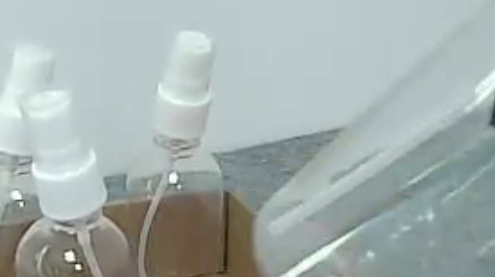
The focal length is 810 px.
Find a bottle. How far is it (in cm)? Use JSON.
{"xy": [177, 175], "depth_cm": 34.8}
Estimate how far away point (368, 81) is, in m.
0.648
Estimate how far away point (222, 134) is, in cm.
59.7
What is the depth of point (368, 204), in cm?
15.4
